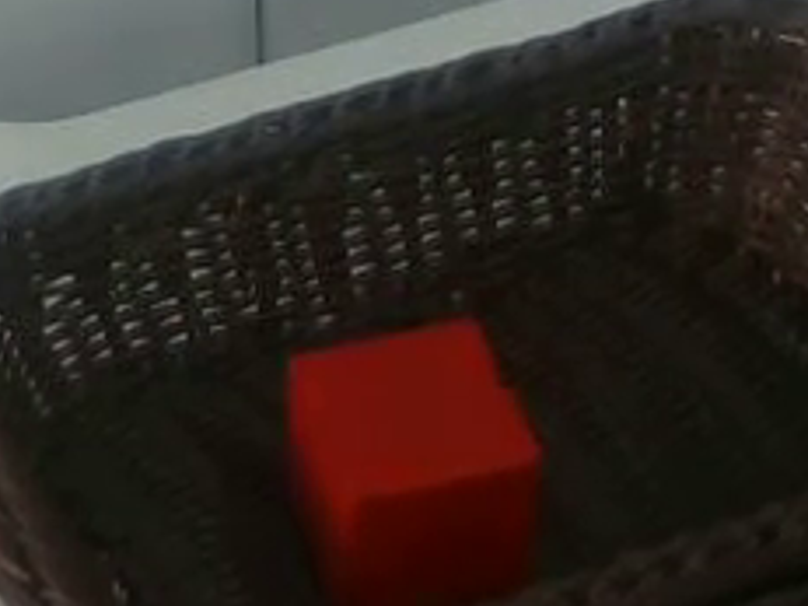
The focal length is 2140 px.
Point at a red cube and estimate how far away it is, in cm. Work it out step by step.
Location: (417, 457)
Opposite edges: (299, 500), (538, 448)
Span in pixels = sqrt((538 - 299)^2 + (500 - 448)^2) = 245 px
Real span ≈ 5.9 cm
Depth = focal length * real span / span in pixels = 2140 * 5.9 / 245 = 51.5 cm
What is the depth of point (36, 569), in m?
0.487
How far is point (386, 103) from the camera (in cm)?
58.8
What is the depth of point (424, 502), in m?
0.506
